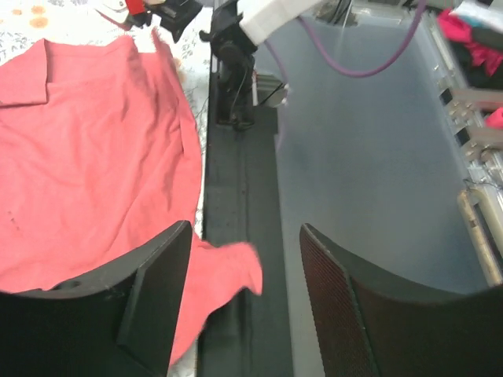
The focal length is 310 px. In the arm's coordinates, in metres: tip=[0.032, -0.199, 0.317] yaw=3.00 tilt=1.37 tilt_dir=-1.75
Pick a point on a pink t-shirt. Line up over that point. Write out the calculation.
Pink t-shirt: pixel (100, 149)
Spot straight below the gripper: (211, 308)
Offset right in the image ≈ -0.193 m
Offset up in the image ≈ 0.239 m
Image right, in the arm's axes = (cos(yaw), sin(yaw)) = (cos(3.00), sin(3.00)) = (-0.990, 0.141)
Image up, in the arm's axes = (-sin(yaw), cos(yaw)) = (-0.141, -0.990)
Move = offset right · image right + offset up · image up = -0.193 · (-0.990, 0.141) + 0.239 · (-0.141, -0.990) = (0.157, -0.264) m
New position = tip + move = (0.032, -0.199) + (0.157, -0.264) = (0.189, -0.463) m
Distance to move = √(0.157² + (-0.264)²) = 0.307 m
Lined up before moving (within 0.02 m)? 0.307 ≥ 0.02, so no
